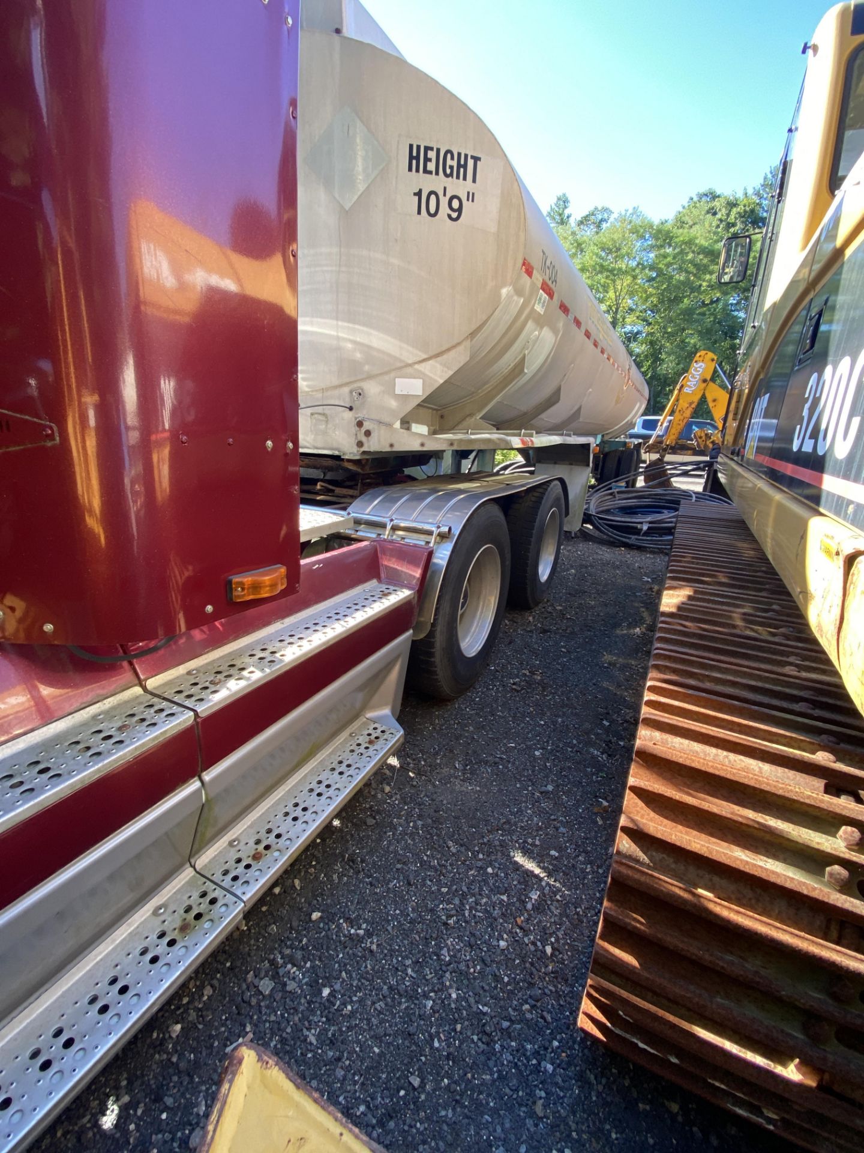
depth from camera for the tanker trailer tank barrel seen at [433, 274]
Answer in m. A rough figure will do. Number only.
2.71
